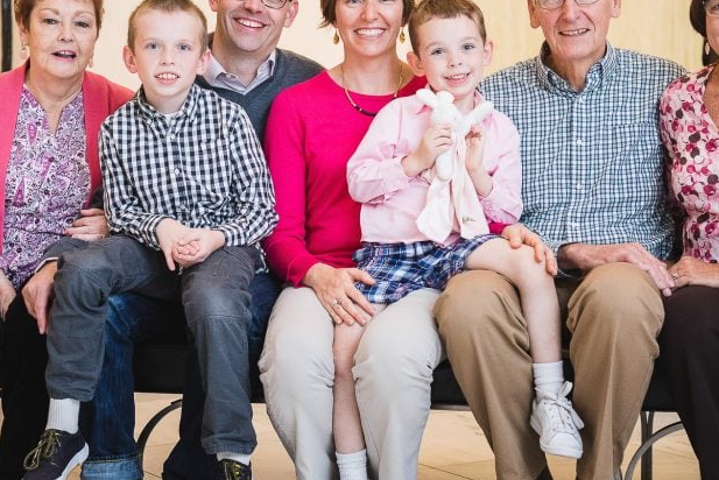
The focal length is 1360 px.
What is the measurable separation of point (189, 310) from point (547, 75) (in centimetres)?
105

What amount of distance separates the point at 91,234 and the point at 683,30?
21.9 feet

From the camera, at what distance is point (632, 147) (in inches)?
126

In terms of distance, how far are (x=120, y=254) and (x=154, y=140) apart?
300 mm

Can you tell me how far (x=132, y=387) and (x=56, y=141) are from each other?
2.22ft

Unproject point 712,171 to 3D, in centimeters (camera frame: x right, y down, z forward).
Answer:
(78, -15, 300)

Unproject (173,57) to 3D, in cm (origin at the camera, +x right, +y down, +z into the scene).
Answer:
(-43, -42, 311)

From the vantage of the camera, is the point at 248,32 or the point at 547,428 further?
the point at 248,32

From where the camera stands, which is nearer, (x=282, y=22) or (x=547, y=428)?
(x=547, y=428)

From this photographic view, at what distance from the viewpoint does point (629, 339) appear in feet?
9.09

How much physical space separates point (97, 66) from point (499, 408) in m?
4.48

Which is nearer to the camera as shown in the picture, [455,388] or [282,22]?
[455,388]

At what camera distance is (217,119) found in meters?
3.19

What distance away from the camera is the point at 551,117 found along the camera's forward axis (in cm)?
325

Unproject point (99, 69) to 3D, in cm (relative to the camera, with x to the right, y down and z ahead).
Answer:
(-131, -86, 683)

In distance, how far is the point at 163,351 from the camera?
3087 mm

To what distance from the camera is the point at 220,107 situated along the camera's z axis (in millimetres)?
3211

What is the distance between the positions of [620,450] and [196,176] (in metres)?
1.14

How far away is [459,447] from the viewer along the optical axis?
4157 millimetres

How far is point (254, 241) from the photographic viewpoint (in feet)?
10.3

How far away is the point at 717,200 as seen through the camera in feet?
9.92
